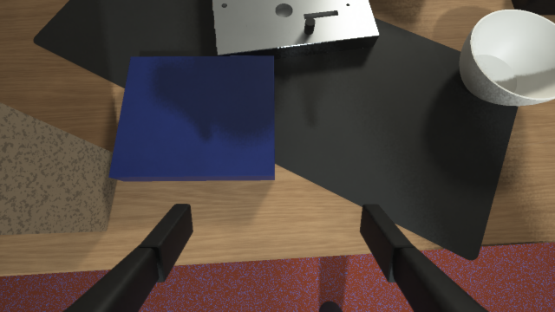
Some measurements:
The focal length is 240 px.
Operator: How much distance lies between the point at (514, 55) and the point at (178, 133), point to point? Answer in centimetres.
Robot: 36 centimetres
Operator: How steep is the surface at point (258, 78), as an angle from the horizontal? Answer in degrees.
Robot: 0°
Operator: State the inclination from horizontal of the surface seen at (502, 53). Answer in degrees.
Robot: 48°
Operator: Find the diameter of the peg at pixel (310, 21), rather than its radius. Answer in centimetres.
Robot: 1 centimetre
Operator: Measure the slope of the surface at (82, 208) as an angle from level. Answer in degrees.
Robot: 90°
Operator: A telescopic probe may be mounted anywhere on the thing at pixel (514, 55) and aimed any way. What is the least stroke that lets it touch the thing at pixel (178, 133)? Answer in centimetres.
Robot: 19 centimetres
